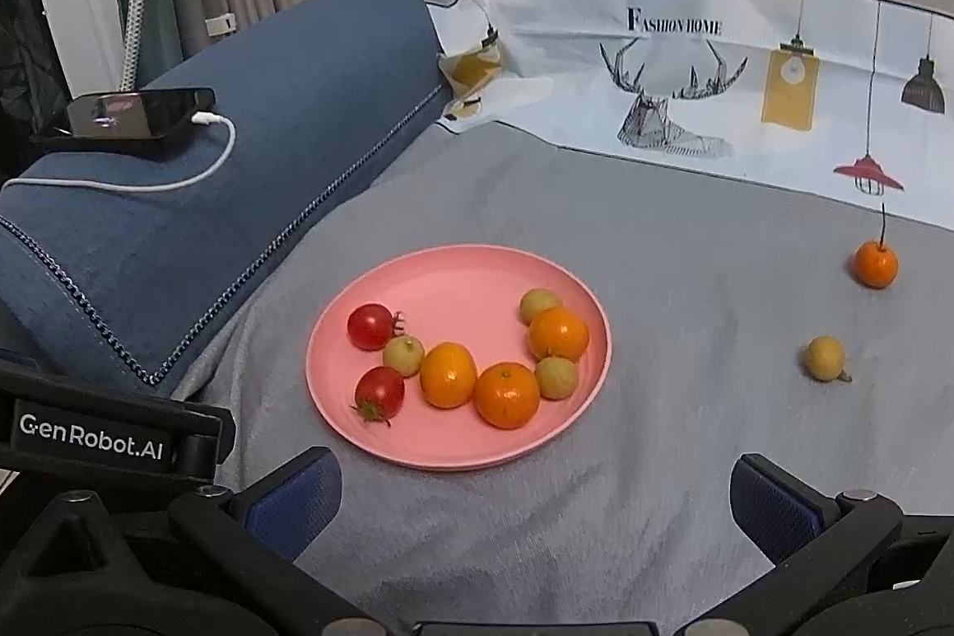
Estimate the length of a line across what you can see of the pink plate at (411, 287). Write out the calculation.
True span ≈ 19.5 cm
Edge pixels: (309, 390), (608, 326)
Span in pixels = √((608 − 309)² + (390 − 326)²) = 306 px
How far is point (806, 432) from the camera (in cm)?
35.4
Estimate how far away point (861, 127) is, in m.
0.61
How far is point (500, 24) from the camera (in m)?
0.70
